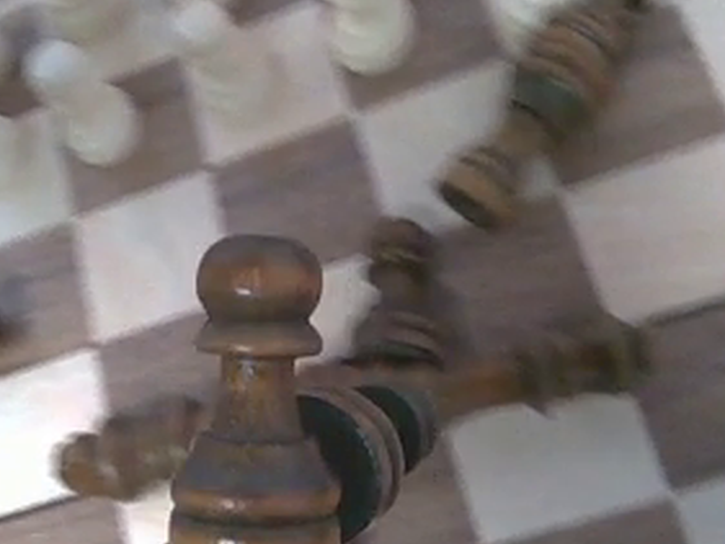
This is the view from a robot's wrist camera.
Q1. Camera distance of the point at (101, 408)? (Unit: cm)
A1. 19.0 cm

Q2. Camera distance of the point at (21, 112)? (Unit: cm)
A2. 22.2 cm

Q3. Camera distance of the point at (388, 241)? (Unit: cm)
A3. 18.1 cm

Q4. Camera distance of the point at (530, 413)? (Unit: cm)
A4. 17.4 cm

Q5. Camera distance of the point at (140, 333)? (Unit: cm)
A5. 19.4 cm

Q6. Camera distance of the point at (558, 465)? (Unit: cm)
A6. 17.0 cm

